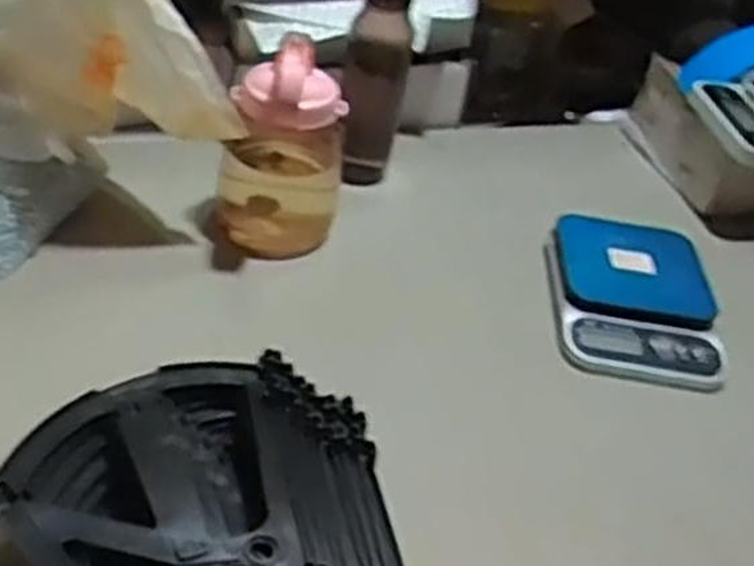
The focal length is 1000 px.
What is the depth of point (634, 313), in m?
0.922
